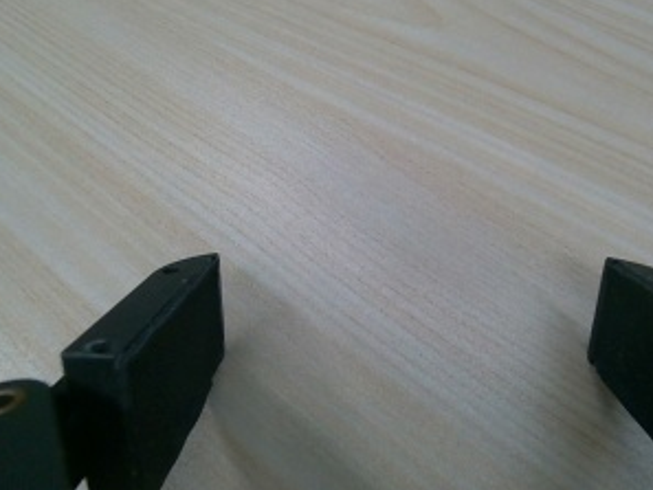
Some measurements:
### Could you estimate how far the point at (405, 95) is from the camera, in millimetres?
140 millimetres

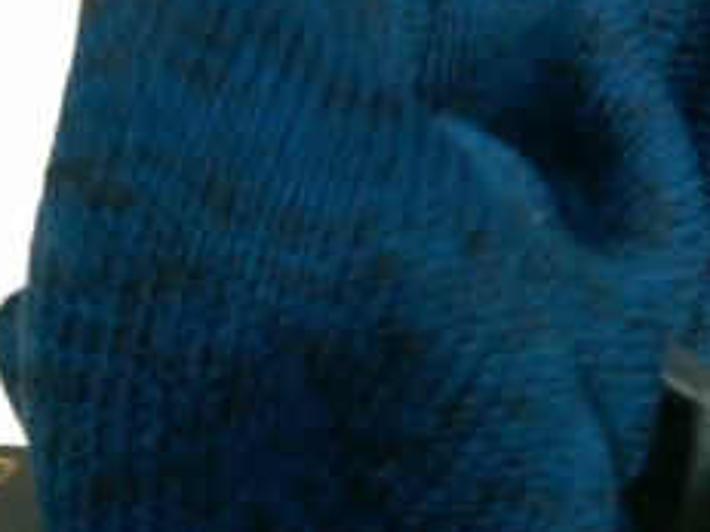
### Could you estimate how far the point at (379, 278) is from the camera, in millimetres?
57 millimetres

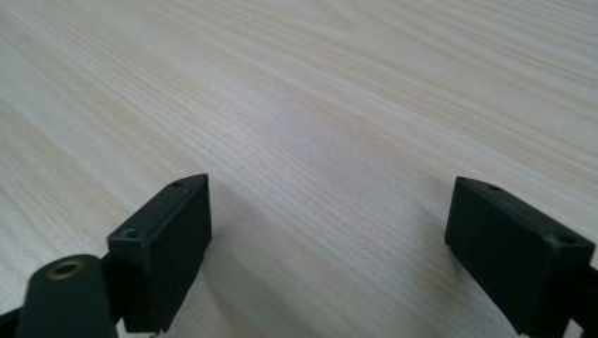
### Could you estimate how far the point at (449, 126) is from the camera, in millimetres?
127 millimetres

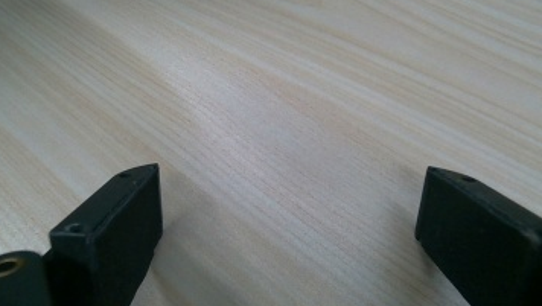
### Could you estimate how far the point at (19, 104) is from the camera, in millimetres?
124 millimetres

